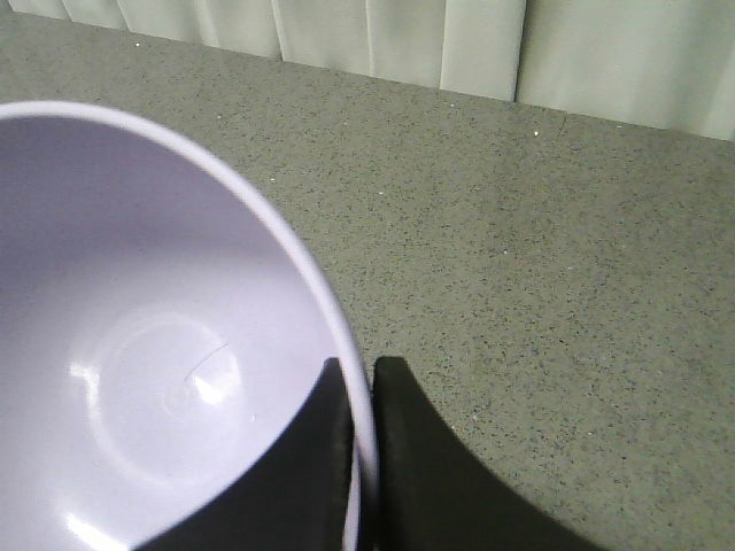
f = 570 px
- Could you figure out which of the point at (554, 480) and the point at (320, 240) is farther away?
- the point at (320, 240)
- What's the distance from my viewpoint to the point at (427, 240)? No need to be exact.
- 55 cm
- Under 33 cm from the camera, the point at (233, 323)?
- yes
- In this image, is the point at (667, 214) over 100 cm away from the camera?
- no
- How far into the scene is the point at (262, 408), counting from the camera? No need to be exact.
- 15 cm
